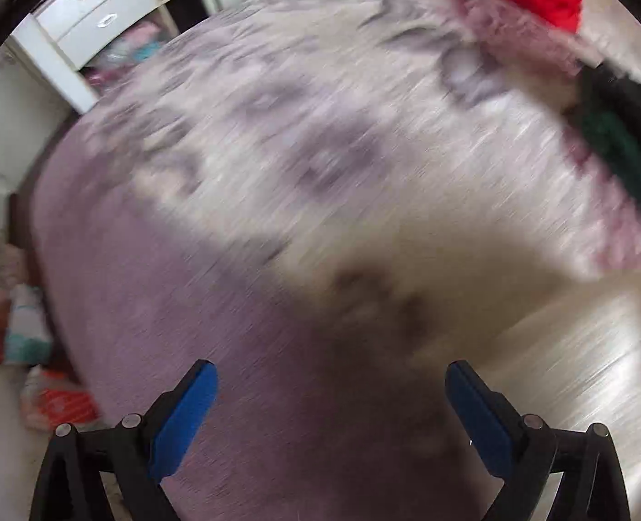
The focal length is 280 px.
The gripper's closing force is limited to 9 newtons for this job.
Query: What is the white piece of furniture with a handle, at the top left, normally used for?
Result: storing things
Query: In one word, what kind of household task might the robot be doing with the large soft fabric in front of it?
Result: bedmaking
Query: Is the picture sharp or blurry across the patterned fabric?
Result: blurry
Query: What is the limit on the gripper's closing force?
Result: 9 newtons
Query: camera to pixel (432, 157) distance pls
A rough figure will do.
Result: 21 cm.
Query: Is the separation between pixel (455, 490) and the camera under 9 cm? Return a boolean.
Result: False
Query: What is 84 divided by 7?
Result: 12
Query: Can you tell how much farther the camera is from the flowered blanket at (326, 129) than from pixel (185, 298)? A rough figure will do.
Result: 3 cm.
